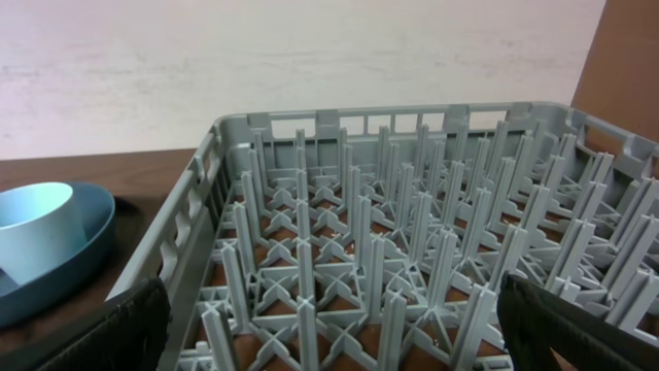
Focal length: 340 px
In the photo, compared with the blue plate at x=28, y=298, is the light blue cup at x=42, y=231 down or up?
up

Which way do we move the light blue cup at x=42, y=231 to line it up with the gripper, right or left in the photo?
right

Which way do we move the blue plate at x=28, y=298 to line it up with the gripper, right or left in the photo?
right

